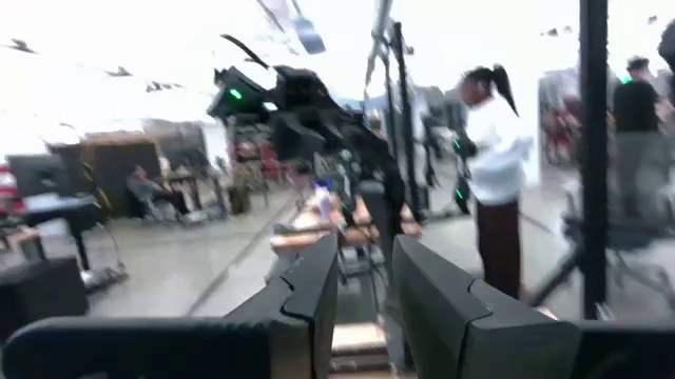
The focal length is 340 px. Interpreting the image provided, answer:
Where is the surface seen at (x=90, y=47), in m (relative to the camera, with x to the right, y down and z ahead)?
(-2.953, -1.711, 3.994)

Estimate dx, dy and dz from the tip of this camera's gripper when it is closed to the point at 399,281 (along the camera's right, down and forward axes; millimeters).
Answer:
(7, 7, -12)

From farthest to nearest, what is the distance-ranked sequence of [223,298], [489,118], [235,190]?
[235,190] > [223,298] > [489,118]

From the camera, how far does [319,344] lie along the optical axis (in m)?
0.068

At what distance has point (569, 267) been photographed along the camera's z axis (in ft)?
2.268

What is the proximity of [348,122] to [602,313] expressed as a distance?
2.121 ft

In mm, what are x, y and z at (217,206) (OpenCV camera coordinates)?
(-1980, 238, 5539)

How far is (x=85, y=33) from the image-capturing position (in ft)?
12.767

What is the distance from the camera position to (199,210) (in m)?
5.465

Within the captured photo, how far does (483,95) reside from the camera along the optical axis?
212.7 centimetres

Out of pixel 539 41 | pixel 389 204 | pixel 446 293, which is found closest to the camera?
pixel 446 293

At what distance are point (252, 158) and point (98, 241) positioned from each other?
2461 mm

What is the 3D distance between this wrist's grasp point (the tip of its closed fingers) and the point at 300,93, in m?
0.398

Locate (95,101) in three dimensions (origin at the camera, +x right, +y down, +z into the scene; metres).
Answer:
(-3.240, -1.204, 4.480)

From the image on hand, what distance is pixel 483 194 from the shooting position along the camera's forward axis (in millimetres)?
1932

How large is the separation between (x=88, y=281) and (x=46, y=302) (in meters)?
0.891

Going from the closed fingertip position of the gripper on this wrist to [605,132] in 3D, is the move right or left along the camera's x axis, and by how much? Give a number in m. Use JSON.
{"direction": "right", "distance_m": 0.477}

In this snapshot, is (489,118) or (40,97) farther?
(40,97)

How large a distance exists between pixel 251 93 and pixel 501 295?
1.475 feet

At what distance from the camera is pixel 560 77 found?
4.590 metres

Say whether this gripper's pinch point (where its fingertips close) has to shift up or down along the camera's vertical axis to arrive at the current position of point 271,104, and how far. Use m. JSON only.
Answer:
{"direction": "up", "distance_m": 0.138}

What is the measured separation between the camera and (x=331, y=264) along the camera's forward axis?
0.083 meters

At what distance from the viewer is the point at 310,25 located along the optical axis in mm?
3981

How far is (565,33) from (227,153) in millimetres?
5058

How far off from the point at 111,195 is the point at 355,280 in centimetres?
382.3
